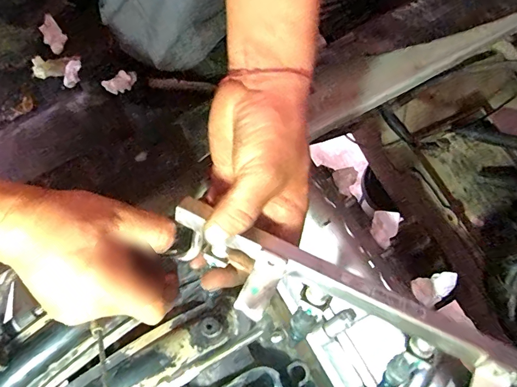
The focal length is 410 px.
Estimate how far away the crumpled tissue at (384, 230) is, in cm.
46.9
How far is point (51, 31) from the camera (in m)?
0.542
